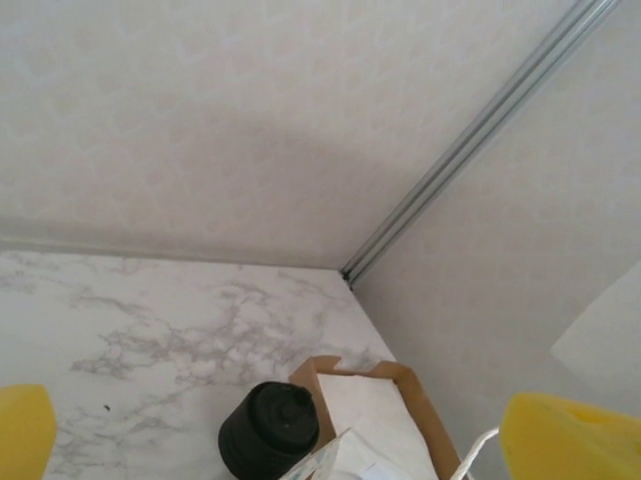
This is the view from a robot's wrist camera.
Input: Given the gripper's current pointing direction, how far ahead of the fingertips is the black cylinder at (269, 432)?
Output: 0.240 m
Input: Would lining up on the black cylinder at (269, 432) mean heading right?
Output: No
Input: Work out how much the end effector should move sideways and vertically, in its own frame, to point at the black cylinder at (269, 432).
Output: 0.010 m left / 0.286 m down
